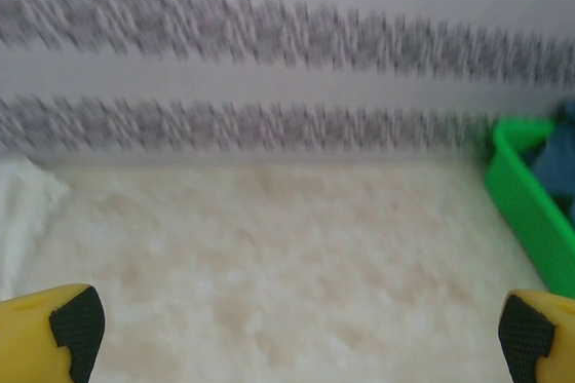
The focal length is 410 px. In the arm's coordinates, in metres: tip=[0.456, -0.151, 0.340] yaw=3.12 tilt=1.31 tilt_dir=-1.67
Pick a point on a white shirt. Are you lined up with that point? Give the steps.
White shirt: at (11, 208)
Going straight down, the gripper lands: below the picture
Error right in the picture ≈ -0.225 m
Error up in the picture ≈ 0.224 m
Picture right, in the arm's axes = (cos(yaw), sin(yaw)) = (cos(3.12), sin(3.12)) = (-1.000, 0.022)
Picture up, in the arm's axes = (-sin(yaw), cos(yaw)) = (-0.022, -1.000)
Move = error right × picture right + error up × picture up = -0.225 × (-1.000, 0.022) + 0.224 × (-0.022, -1.000) = (0.220, -0.229) m
Target = tip + move = (0.456, -0.151) + (0.220, -0.229) = (0.676, -0.380) m
Distance to move = √(0.220² + (-0.229)²) = 0.318 m
Lined up (within 0.02 m)? 0.318 ≥ 0.02, so no
